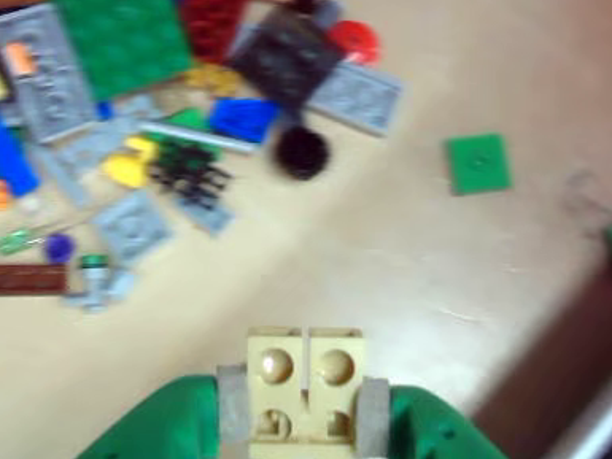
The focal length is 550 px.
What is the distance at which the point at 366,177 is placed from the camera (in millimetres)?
200

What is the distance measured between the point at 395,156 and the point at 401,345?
67 mm

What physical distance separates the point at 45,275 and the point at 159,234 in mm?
38

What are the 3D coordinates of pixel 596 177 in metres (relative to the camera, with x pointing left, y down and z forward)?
(-0.107, -0.019, 0.215)

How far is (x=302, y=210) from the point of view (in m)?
0.193

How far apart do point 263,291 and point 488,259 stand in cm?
8.1

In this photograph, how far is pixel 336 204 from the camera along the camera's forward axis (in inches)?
7.70

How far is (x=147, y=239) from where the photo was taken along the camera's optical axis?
0.176 meters

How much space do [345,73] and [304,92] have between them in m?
0.019

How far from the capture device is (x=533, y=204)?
209 mm

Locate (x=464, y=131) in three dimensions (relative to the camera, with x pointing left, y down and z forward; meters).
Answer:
(-0.058, -0.036, 0.210)

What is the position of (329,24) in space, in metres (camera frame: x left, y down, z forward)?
(-0.008, -0.074, 0.206)

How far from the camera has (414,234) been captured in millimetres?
198

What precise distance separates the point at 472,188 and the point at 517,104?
3.9 centimetres

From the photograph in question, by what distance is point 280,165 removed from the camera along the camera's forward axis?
0.631ft

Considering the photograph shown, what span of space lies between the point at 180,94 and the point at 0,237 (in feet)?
0.248

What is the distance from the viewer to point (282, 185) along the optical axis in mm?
193

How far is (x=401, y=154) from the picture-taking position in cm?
20.4
